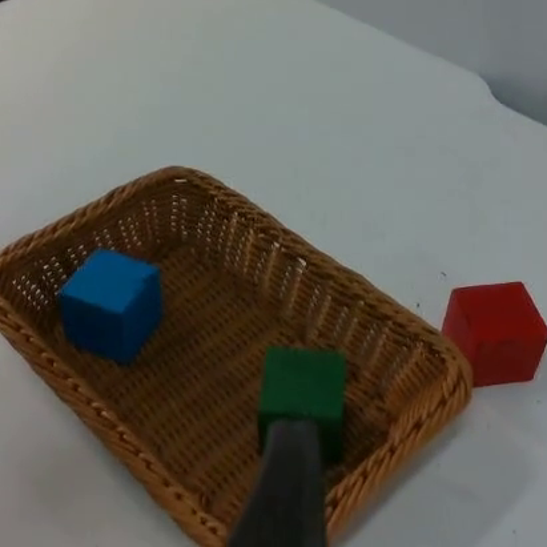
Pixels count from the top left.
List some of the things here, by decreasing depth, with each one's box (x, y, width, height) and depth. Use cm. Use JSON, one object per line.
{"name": "blue cube", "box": [59, 250, 103, 113], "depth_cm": 51.6}
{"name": "green cube", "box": [258, 347, 88, 116], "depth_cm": 47.1}

